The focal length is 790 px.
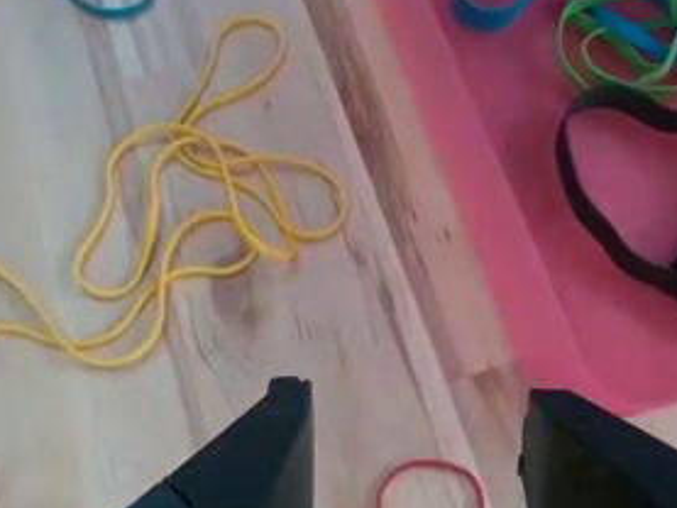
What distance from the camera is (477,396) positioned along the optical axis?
0.29 metres

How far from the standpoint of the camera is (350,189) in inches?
12.65

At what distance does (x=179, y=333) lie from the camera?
0.29 metres

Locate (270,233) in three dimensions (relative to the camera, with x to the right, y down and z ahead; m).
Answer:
(-0.027, -0.008, 0.312)

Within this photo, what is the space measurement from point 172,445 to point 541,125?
0.650ft

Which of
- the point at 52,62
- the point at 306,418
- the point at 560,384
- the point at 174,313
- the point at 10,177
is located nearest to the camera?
the point at 306,418

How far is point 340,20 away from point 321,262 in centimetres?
11.9

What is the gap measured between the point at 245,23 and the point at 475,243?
14.3cm

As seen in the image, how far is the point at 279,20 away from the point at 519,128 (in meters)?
0.12

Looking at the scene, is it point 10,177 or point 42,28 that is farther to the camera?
point 42,28

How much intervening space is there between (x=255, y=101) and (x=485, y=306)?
0.13 m

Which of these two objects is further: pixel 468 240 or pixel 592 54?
pixel 592 54

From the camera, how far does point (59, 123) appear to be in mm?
329

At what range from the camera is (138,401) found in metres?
0.28

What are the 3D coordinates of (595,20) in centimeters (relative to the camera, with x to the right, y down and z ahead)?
(11.4, -10.4, 35.2)

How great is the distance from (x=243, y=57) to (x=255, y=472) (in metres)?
0.29

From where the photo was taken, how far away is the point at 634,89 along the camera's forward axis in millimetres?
337

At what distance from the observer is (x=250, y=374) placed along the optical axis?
0.29m

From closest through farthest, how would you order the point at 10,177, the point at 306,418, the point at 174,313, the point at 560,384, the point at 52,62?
the point at 306,418, the point at 560,384, the point at 174,313, the point at 10,177, the point at 52,62

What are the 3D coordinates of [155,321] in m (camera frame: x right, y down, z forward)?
(-0.067, 0.025, 0.294)

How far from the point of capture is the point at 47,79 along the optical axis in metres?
0.34

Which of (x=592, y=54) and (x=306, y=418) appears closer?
(x=306, y=418)

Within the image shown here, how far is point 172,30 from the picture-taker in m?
0.35
